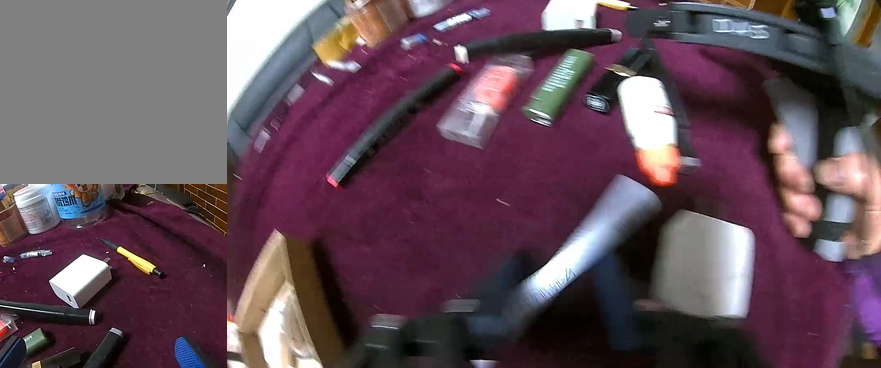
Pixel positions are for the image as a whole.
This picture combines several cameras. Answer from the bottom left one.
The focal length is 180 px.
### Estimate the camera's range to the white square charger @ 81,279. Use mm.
182 millimeters

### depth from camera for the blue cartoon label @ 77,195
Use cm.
28.6 centimeters

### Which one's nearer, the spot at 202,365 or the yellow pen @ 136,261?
the spot at 202,365

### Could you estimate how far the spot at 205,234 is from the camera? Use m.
0.224 meters

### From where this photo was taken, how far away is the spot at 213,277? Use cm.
18.5 centimeters

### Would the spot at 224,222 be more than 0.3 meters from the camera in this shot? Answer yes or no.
yes

